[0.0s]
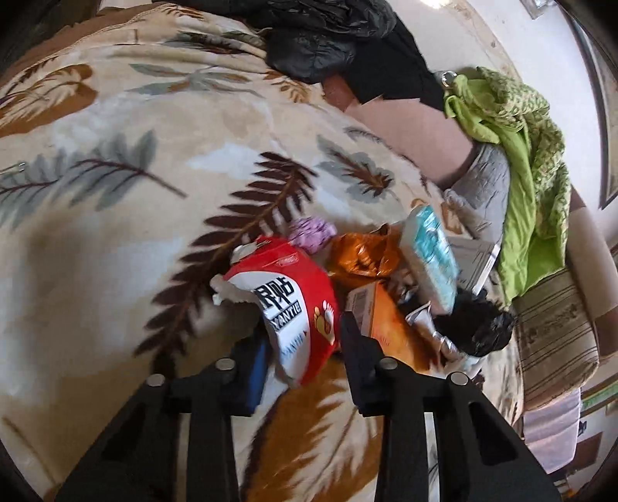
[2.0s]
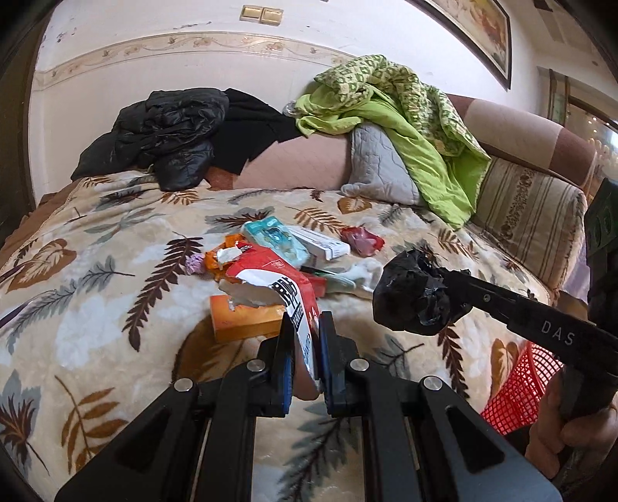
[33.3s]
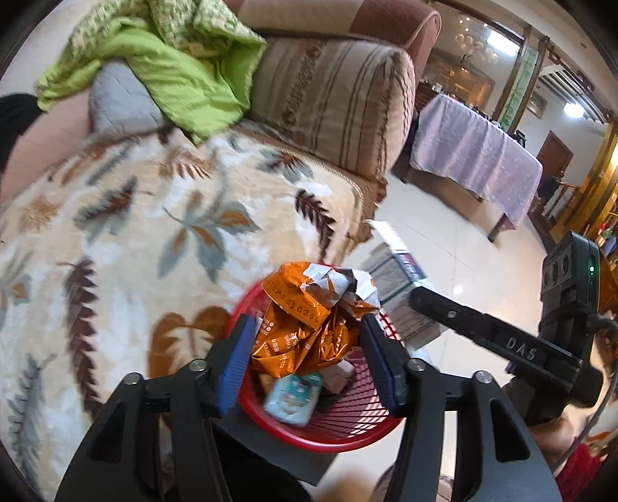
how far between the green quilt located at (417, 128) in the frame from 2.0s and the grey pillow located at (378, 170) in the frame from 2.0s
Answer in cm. 30.1
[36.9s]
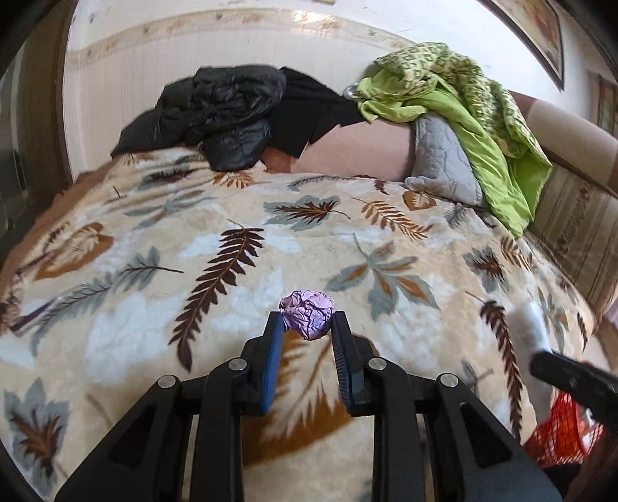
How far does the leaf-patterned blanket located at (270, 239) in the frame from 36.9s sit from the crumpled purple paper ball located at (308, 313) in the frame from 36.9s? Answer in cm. 23.1
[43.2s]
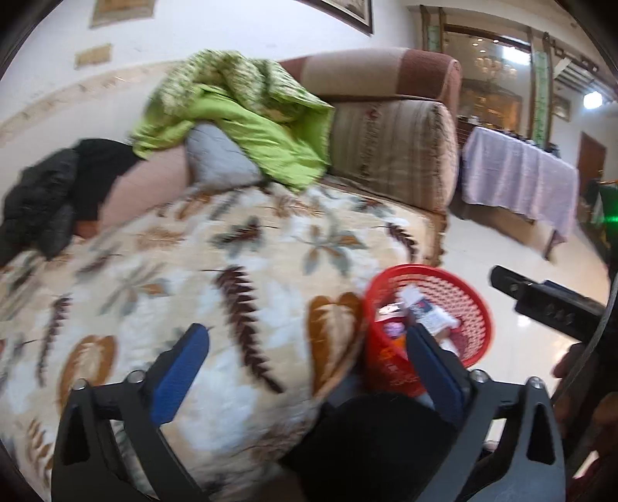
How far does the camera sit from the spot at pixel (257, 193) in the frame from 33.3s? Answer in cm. 36.7
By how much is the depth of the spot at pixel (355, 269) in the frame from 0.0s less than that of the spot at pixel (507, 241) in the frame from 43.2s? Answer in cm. 117.8
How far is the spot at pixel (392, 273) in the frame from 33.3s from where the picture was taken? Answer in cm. 18.1
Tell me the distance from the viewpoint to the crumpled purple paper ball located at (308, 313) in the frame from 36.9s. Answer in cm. 11.7
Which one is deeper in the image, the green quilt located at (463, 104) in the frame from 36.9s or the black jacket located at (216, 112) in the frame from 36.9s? green quilt
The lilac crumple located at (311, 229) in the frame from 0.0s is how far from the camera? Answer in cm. 17.0
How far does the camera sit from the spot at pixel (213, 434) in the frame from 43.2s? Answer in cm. 18.2
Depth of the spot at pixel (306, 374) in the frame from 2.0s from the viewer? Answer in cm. 9.0
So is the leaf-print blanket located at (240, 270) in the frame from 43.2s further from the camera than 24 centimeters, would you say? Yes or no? yes
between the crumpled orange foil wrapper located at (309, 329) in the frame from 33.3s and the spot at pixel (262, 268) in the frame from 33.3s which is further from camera spot at pixel (262, 268) in the frame from 33.3s
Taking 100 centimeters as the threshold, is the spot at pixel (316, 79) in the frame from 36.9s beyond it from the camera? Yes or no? no
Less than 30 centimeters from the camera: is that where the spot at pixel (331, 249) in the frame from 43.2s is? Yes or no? no
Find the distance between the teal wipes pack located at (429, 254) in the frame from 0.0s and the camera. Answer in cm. 14.6
